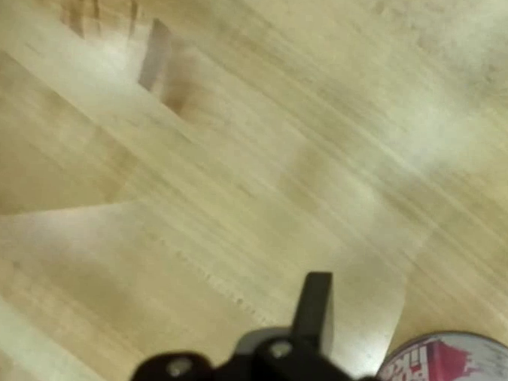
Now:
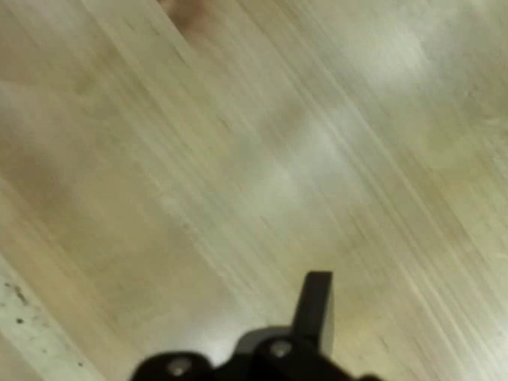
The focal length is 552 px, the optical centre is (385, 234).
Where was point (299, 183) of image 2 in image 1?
[335, 228]
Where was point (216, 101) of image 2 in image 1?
[230, 170]
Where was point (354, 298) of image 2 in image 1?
[428, 335]
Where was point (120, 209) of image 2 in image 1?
[177, 301]
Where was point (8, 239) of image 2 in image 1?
[94, 354]
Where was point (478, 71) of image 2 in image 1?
[489, 48]
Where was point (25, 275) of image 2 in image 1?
out of view
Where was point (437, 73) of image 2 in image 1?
[444, 66]
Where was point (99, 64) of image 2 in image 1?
[118, 168]
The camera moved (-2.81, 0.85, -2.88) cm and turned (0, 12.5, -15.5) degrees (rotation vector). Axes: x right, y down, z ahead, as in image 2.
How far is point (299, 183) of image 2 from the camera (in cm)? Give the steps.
Same point in image 1: (335, 228)
Lens distortion: small
Corrected for the turn = (335, 228) rotated by (0, -12.5, 15.5) degrees = (214, 197)
Disparity in x = 214 - 299 = -85 px
Pixels from centre = 214 - 385 = -171 px
Depth = (focal length × move right - pixels from centre × move ahead) / disparity = (552 × (-2.81) - (-171) × (-2.88)) / (-85) = (-1551.12 - 492.48) / (-85) = -2043.6 / (-85) = 24.0 cm
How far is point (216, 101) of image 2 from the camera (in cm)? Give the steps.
Same point in image 1: (230, 170)
Lens distortion: small
Corrected for the turn = (230, 170) rotated by (0, -12.5, 15.5) degrees = (117, 105)
Disparity in x = 117 - 216 = -99 px
Pixels from centre = 117 - 385 = -268 px
Depth = (focal length × move right - pixels from centre × move ahead) / disparity = (552 × (-2.81) - (-268) × (-2.88)) / (-99) = (-1551.12 - 771.84) / (-99) = -2322.96 / (-99) = 23.5 cm
